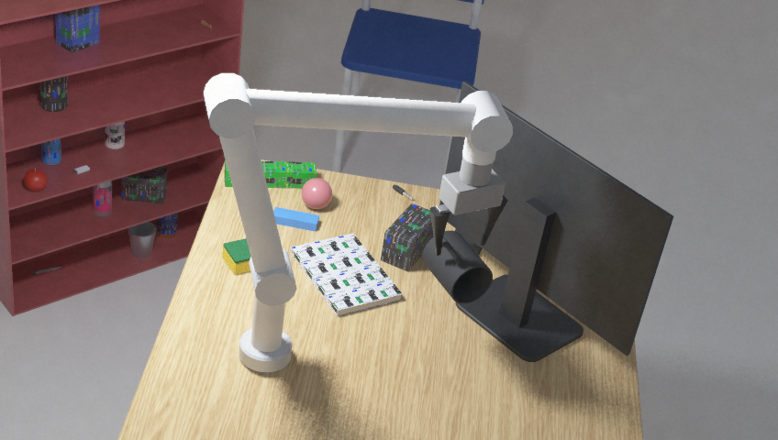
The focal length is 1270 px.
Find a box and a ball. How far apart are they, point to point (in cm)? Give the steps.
Box: pixel (407, 237), depth ≈ 256.2 cm
Ball: pixel (316, 193), depth ≈ 268.5 cm
Difference across the image ≈ 21.1 cm
Depth difference = 268.5 − 256.2 = 12.3 cm
Straight-line distance = √(difference across the image² + depth difference²) = √(21.1² + 12.3²) = 24.4 cm
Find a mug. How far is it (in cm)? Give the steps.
Location: (458, 268)
Edges: (442, 247), (481, 296)
Apparent size = √((481 − 442)² + (296 − 247)²) = 63 px
Actual size ≈ 11.6 cm
Depth = focal length × actual size ÷ apparent size = 1270 × 11.6 ÷ 63 = 233.8 cm
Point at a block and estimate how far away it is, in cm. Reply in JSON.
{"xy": [296, 219], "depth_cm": 265.7}
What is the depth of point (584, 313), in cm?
236.5
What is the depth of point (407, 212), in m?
2.634
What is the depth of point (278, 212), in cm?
267.0
